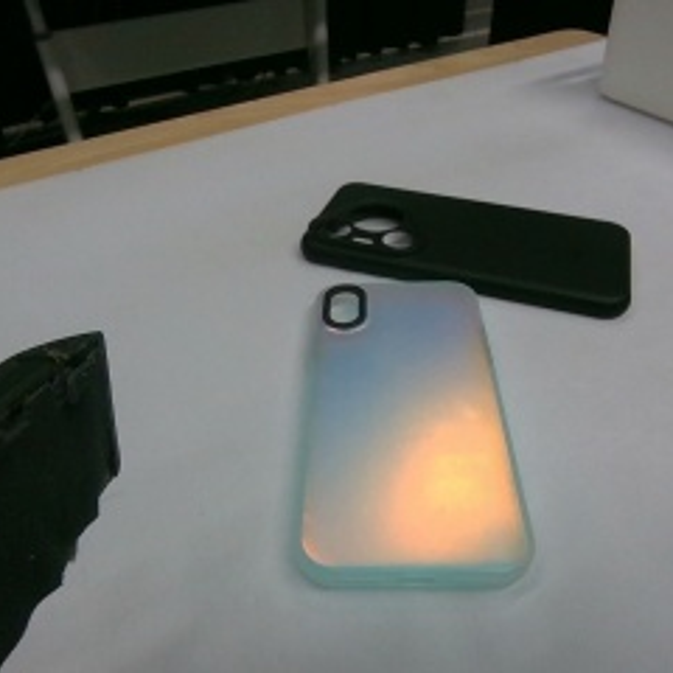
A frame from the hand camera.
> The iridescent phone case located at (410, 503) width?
0.074 meters.
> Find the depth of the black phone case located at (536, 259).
0.304 meters.
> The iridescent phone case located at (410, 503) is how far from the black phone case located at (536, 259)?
0.156 meters.
